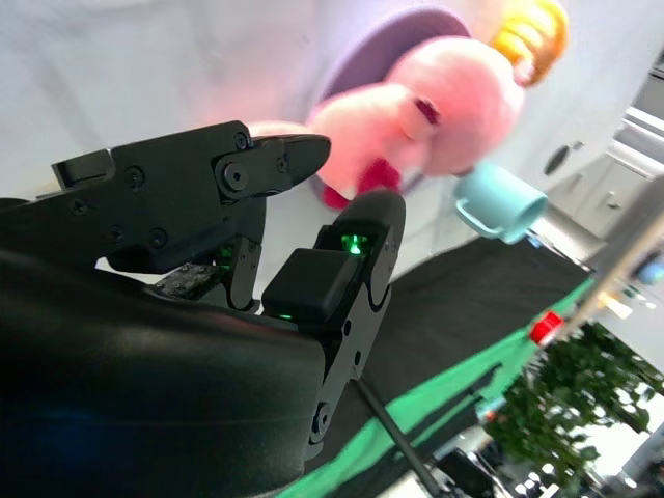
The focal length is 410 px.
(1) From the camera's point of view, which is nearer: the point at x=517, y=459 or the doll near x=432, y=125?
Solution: the doll near x=432, y=125
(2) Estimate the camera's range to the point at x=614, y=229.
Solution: 5 ft
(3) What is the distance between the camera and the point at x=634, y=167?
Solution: 5 ft
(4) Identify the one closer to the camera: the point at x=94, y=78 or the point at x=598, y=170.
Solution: the point at x=94, y=78
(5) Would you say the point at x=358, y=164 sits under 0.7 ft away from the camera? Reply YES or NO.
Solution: NO
